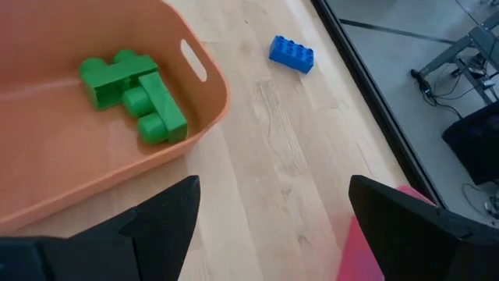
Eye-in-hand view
Relative to the fingertips, the closer of the green block located at [150, 102] and the blue block located at [290, 54] is the green block.
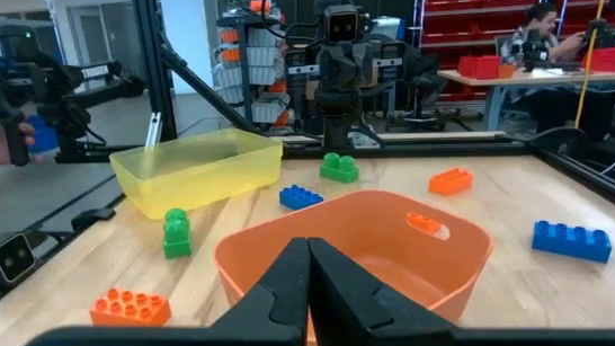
Relative to the fingertips, the closer of the orange block located at [127, 309] and the blue block located at [582, 244] is the orange block.
